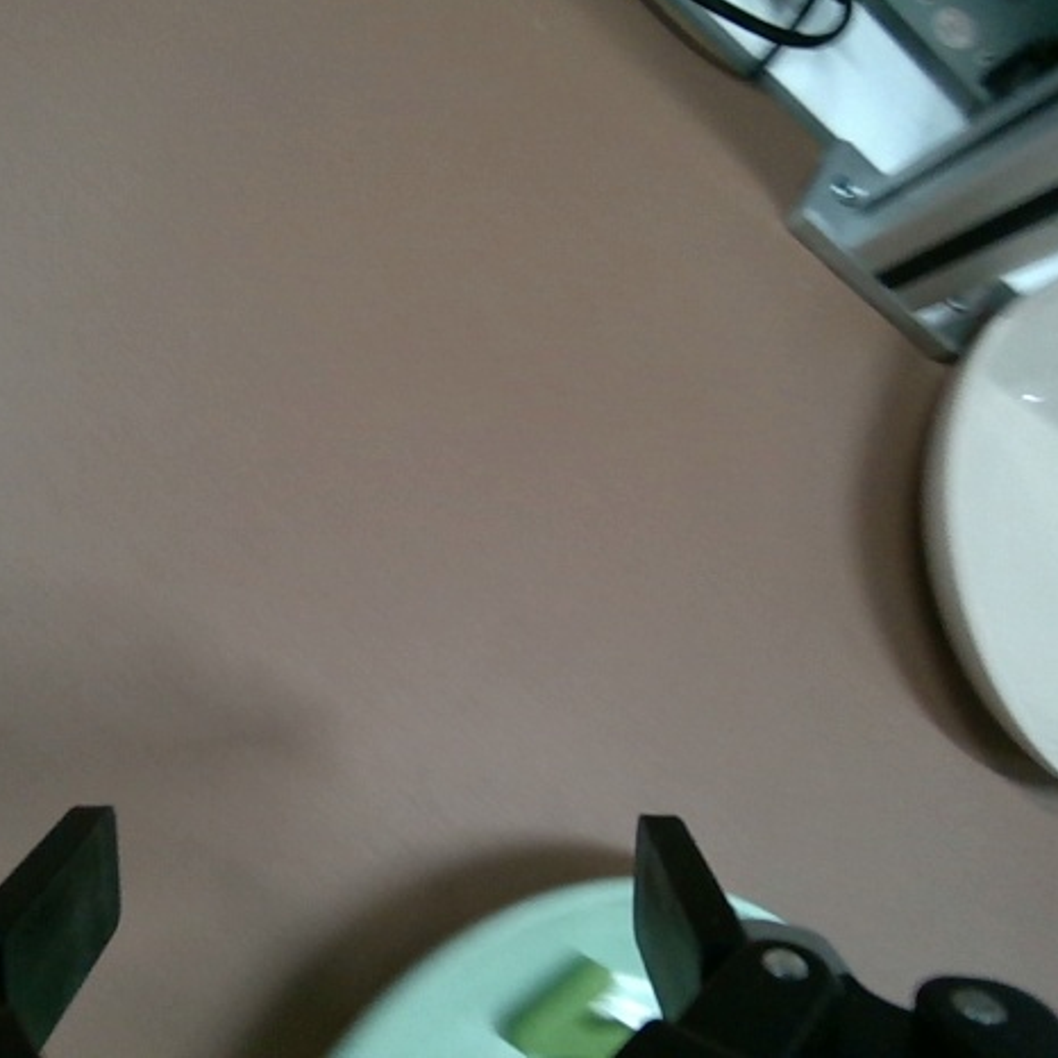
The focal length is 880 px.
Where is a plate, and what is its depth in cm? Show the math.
Location: (1040, 468)
Edges: (1038, 294), (1038, 757)
Size in pixels = 757 - 294 = 463 px
Actual size ≈ 17.1 cm
Distance from the camera = focal length · actual size / size in pixels = 880 · 17.1 / 463 = 32.5 cm
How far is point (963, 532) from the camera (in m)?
0.328
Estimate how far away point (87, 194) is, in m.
0.231
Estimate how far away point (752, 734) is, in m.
0.284
